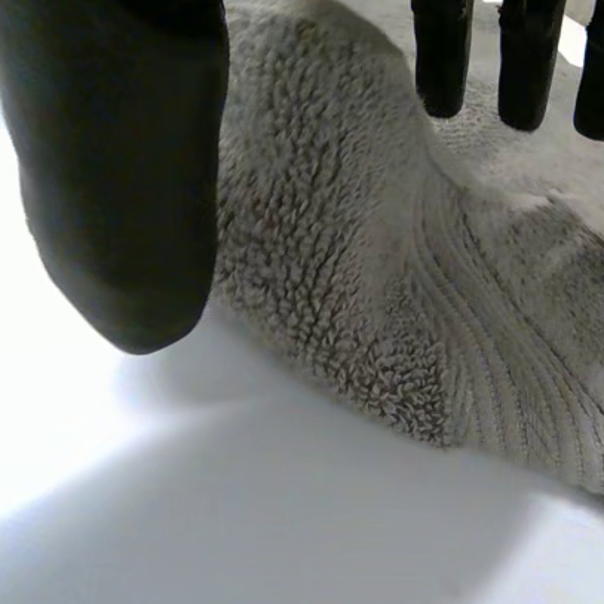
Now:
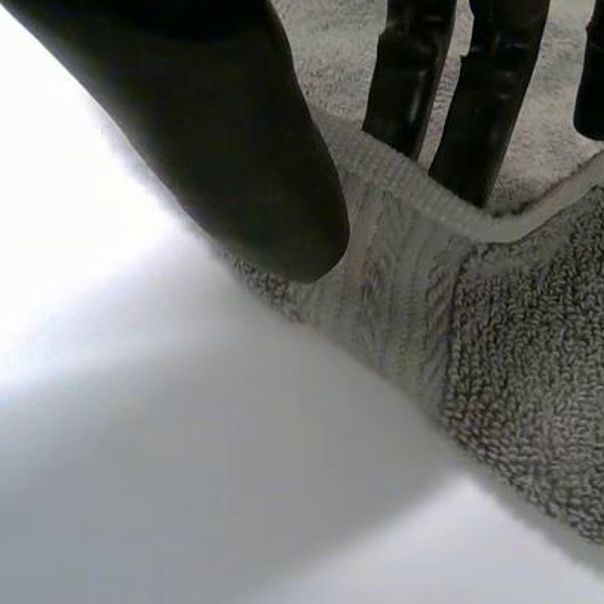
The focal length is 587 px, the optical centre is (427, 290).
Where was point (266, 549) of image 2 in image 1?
out of view
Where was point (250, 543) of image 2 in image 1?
out of view
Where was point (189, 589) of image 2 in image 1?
out of view
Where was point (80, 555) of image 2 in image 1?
out of view
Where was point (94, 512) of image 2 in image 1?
out of view
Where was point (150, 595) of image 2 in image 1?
out of view
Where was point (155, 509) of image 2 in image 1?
out of view
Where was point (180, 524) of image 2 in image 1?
out of view
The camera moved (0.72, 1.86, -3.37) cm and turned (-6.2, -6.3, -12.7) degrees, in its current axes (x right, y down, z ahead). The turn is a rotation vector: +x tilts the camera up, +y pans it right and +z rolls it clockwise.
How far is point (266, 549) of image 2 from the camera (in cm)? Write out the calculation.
In image 1: out of view, so can't triangulate
Depth ~ 15.0 cm
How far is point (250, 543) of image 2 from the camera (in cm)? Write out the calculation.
In image 1: out of view, so can't triangulate
Depth ~ 15.0 cm
